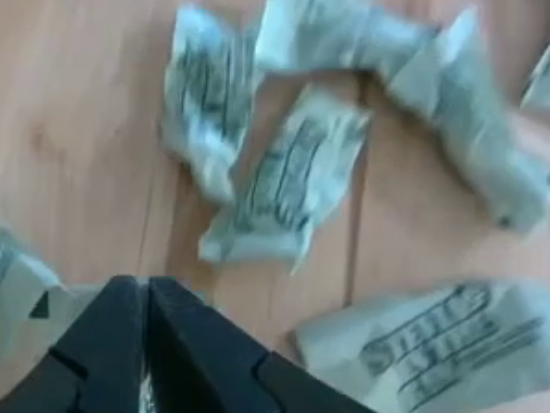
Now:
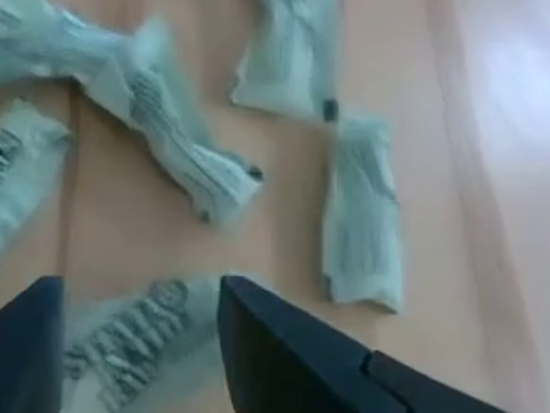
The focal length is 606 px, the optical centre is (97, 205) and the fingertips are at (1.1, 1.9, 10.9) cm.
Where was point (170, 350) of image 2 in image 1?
[471, 355]
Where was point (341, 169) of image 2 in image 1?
out of view
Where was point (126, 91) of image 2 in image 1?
[434, 86]
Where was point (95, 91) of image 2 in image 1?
[396, 84]
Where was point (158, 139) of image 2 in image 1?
[460, 137]
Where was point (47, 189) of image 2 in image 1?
[348, 181]
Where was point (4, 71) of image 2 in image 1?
[311, 58]
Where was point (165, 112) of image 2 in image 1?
[474, 108]
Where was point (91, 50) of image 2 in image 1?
[398, 42]
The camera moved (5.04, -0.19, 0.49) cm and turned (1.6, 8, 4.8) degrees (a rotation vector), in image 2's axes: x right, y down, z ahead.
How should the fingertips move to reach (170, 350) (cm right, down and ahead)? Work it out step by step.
In image 1: (471, 355)
Lens distortion: small
Without the rotation = (471, 355) rotated by (-1.6, -8, -4.8) degrees = (376, 335)
Parallax in x = 376 - 170 = 206 px
Pixels from centre = 376 - 97 = 279 px
Depth = (focal length · move right - pixels from centre · move ahead) / parallax = (606 · 5.04 - 279 · 0.49) / 206 = (3054.24 - 136.71) / 206 = 2917.53 / 206 = 14.2 cm
Right of the camera = (x - centre x) · depth / focal length = (170 - 97) · 14.2 / 606 = 1.7 cm
Down from the camera = (y - centre y) · depth / focal length = (350 - 205) · 14.2 / 606 = 3.4 cm
Offset = (right, down, depth) - fingertips = (1.7, 3.4, 14.2) - (1.1, 1.9, 10.9) = (0.6, 1.5, 3.3) cm
Between the fingers? no
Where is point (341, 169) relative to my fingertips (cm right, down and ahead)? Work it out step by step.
In image 1: out of view, so can't triangulate
Estimated depth ≈ 16.4 cm
Right of the camera = (x - centre x) · depth / focal length = (341 - 97) · 16.4 / 606 = 6.6 cm
Down from the camera = (y - centre y) · depth / focal length = (169 - 205) · 16.4 / 606 = -1.0 cm
Offset = (right, down, depth) - fingertips = (6.6, -1.0, 16.4) - (1.1, 1.9, 10.9) = (5.5, -2.9, 5.5) cm
Between the fingers? no
